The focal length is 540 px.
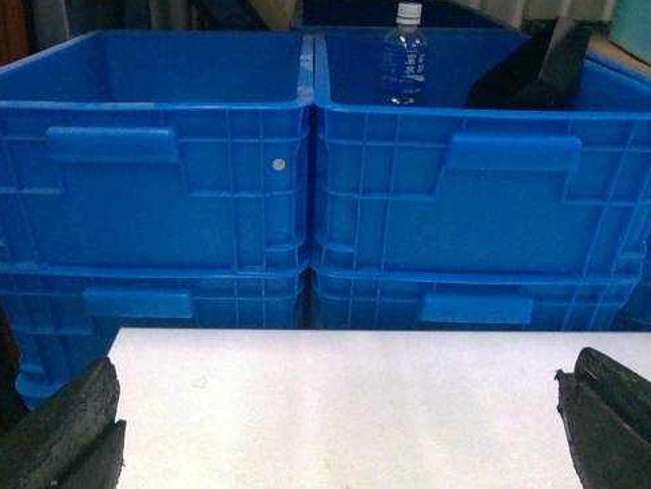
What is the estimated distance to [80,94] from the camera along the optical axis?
0.688 metres

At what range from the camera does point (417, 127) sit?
431mm

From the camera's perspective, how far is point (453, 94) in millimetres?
827

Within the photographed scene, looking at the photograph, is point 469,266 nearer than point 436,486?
No

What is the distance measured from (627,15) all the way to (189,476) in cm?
71.9

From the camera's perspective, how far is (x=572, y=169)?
44.0 centimetres

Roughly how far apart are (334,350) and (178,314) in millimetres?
150

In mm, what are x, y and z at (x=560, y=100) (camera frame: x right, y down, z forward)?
(268, -164, 632)

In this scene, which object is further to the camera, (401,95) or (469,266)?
(401,95)

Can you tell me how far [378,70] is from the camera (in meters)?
0.794

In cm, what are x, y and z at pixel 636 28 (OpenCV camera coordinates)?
(36.6, -25.5, 65.7)

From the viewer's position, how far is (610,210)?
47.9cm

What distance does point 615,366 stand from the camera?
0.305ft

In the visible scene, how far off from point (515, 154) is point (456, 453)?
9.16 inches

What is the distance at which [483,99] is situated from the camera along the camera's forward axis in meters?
0.772

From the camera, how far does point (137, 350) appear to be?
475mm

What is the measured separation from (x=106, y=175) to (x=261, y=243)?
0.142m

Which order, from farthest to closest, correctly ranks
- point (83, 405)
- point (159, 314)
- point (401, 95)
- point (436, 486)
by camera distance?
1. point (401, 95)
2. point (159, 314)
3. point (436, 486)
4. point (83, 405)

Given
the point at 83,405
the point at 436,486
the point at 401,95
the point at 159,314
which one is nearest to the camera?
the point at 83,405

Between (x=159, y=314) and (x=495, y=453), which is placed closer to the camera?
(x=495, y=453)

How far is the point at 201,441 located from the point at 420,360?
0.658 ft

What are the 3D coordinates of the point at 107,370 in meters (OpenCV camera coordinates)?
(-0.039, 0.022, 0.093)

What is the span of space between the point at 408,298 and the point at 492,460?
0.171 m
